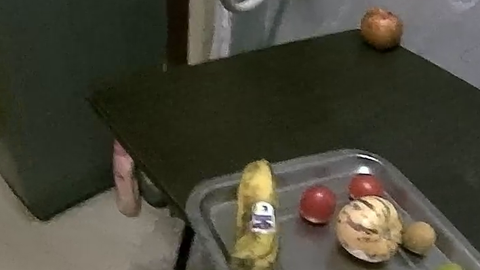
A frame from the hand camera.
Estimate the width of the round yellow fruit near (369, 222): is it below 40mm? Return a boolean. false
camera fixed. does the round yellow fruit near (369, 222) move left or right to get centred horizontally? left
